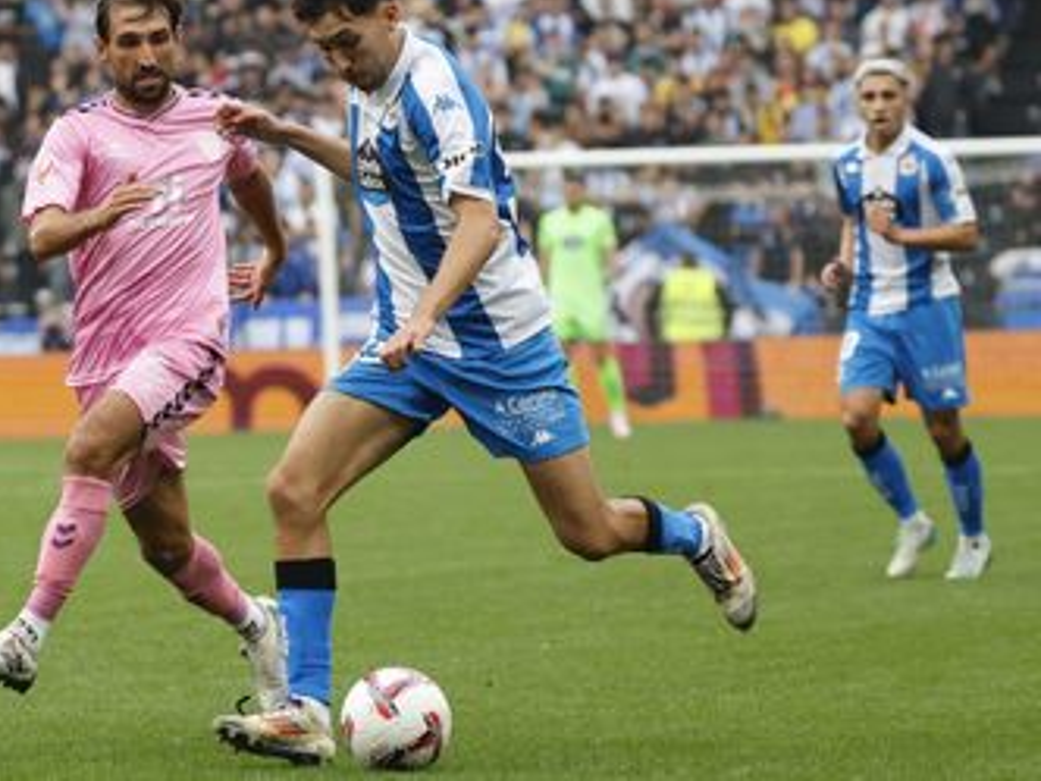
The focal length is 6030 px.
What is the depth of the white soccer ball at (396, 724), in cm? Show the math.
Endpoints: (338, 719), (453, 720)
Actual size ≈ 31.9 cm
Size in pixels = √((453 - 338)² + (720 - 719)²) = 115 px
Distance from the camera = focal length · actual size / size in pixels = 6030 · 31.9 / 115 = 1672.7 cm
